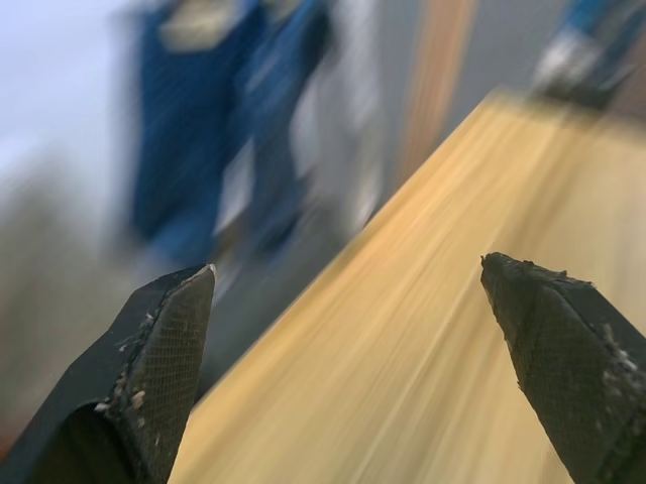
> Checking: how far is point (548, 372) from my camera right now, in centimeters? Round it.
That's 8 centimeters.
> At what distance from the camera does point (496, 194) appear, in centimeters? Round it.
Its depth is about 39 centimeters.
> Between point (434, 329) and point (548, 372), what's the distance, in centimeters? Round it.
I'd say 21 centimeters.
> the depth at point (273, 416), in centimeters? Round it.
Around 24 centimeters.
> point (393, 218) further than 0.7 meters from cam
no
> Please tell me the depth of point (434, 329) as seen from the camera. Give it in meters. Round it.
It's 0.28 meters away.
